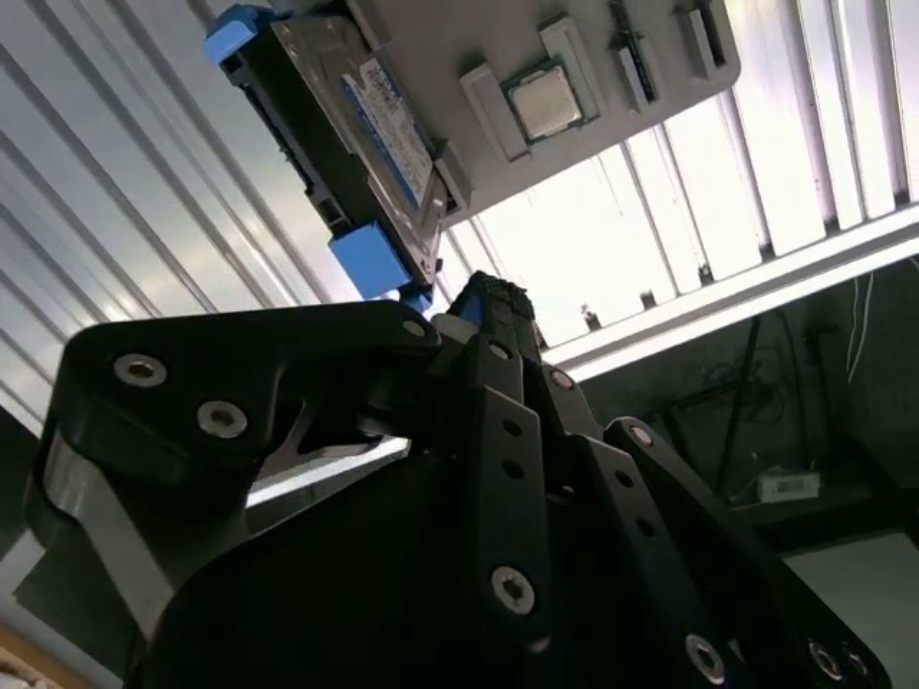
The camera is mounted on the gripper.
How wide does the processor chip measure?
30 mm
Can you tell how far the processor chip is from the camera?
310 mm
